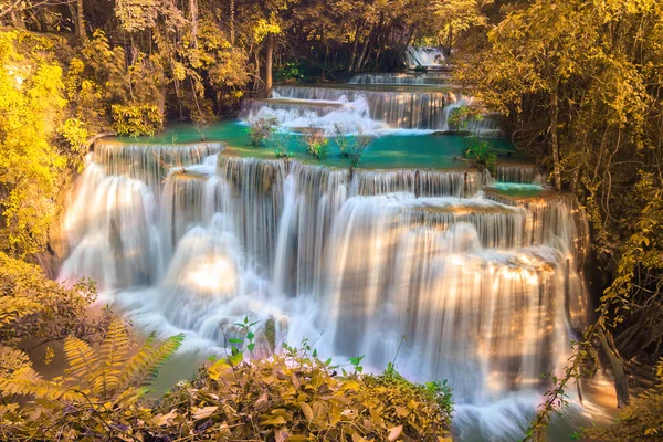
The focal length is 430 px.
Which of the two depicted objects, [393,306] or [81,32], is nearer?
[393,306]

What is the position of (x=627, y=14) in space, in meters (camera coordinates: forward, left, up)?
(6.06, -4.20, 2.93)

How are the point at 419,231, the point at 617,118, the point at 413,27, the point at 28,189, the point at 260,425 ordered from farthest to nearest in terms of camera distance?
the point at 413,27 > the point at 28,189 > the point at 419,231 > the point at 617,118 > the point at 260,425

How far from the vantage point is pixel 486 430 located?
6.70m

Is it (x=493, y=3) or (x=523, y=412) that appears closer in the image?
(x=523, y=412)

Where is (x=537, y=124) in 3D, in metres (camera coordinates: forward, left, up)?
(9.62, -4.64, 2.18)

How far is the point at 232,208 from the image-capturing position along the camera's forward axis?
33.1ft

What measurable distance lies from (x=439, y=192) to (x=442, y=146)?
343 centimetres

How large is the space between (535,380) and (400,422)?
5667mm

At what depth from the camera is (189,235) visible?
10.3m

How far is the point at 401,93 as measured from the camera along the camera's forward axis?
46.2 feet

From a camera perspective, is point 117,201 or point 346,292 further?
point 117,201

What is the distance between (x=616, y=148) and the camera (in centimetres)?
700

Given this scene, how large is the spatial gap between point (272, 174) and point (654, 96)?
7236 millimetres

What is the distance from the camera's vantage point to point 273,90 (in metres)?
17.3

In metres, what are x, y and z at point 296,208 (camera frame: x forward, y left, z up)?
(9.45, 0.77, 0.28)

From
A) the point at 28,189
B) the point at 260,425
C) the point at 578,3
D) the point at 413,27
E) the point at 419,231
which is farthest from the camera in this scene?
the point at 413,27

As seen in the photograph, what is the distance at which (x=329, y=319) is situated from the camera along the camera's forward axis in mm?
8711

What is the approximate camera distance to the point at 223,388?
83.7 inches

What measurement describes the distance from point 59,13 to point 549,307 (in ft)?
55.6

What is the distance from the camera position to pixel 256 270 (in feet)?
32.8

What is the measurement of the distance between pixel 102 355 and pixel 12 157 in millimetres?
7974

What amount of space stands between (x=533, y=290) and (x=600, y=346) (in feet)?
5.86
